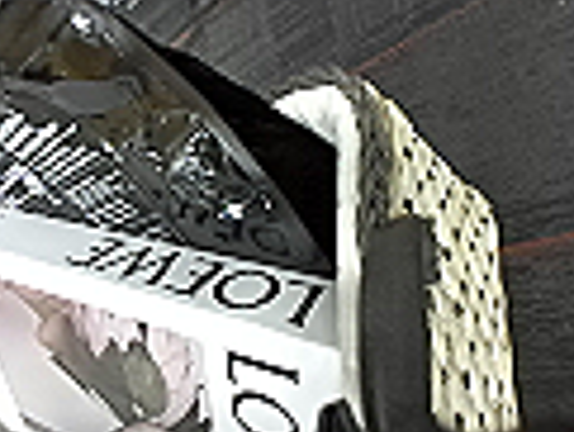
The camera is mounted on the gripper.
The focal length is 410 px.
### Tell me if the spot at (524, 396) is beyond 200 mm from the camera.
Yes

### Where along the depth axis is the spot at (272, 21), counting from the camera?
Around 777 mm

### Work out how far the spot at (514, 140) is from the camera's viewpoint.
Around 505 mm

